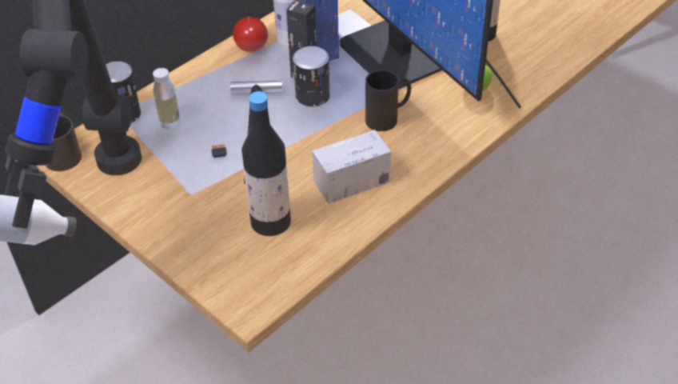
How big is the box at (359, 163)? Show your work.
Actual size ≈ 15.5 cm
Edges: (314, 179), (390, 153)
Apparent size = √((390 - 314)² + (179 - 153)²) = 80 px
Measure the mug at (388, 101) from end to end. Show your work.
Actual size ≈ 11.9 cm
Edges: (388, 71), (388, 130)
Apparent size = 130 - 71 = 59 px
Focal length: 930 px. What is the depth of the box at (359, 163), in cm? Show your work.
Distance = focal length · actual size / apparent size = 930 · 15.5 / 80 = 180.2 cm
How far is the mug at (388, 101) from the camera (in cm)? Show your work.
Distance = focal length · actual size / apparent size = 930 · 11.9 / 59 = 187.6 cm
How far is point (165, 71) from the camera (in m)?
1.857
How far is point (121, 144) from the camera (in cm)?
180.8
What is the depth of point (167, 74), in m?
1.851
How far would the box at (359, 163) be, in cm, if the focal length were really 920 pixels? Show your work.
Distance = focal length · actual size / apparent size = 920 · 15.5 / 80 = 178.2 cm
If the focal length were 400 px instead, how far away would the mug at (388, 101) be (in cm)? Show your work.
Distance = focal length · actual size / apparent size = 400 · 11.9 / 59 = 80.7 cm
